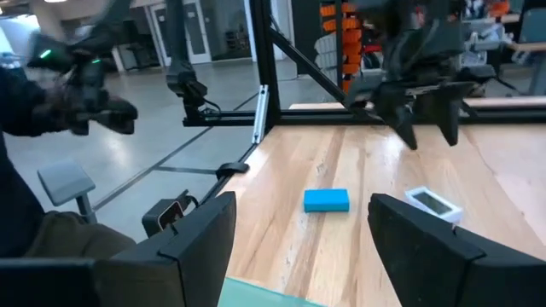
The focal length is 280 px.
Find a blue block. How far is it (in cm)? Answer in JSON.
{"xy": [327, 199], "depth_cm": 38.3}
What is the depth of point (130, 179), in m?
2.307
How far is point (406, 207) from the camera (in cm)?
8.7
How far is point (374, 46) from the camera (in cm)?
212.3
